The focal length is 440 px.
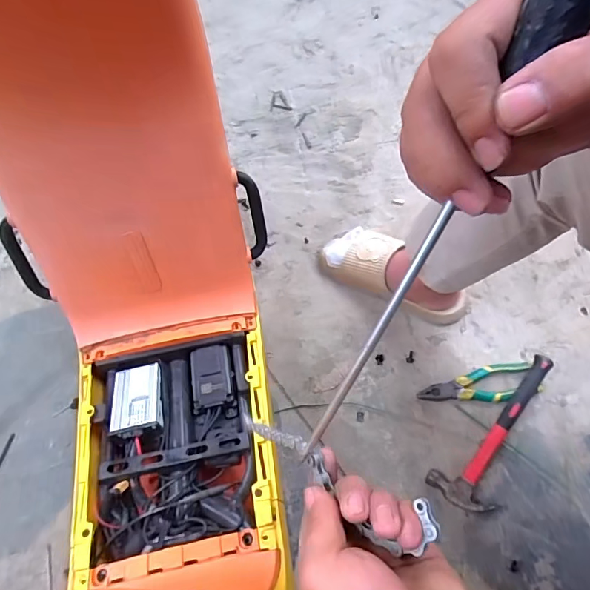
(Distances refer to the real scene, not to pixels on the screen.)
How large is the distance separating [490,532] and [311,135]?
0.85 m

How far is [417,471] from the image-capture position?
701 mm

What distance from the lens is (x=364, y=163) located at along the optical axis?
3.167ft

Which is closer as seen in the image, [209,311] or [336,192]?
[209,311]

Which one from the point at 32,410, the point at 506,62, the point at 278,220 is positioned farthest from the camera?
the point at 278,220

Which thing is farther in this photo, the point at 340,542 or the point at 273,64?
the point at 273,64

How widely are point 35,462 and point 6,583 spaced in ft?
0.56

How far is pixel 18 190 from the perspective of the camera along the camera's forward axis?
550 mm

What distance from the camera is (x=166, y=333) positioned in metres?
0.66

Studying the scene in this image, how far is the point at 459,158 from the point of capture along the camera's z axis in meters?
0.18

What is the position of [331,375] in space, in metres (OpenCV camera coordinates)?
(0.065, 0.142, 0.771)

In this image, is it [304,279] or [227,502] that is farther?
[304,279]

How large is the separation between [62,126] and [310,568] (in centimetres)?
53.0

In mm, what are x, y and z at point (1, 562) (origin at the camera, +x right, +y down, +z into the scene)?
(-451, 412, 669)

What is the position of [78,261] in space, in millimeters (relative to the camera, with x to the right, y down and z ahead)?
(-306, -48, 618)

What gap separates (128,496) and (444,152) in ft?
1.88

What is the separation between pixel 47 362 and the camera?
0.80m

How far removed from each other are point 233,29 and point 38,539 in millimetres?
1250

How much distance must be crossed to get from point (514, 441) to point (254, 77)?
3.259 ft

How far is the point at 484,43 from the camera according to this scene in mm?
160

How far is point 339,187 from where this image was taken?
36.98 inches

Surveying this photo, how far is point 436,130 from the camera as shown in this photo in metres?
0.18

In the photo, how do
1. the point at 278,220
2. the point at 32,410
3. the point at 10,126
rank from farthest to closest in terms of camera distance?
1. the point at 278,220
2. the point at 32,410
3. the point at 10,126
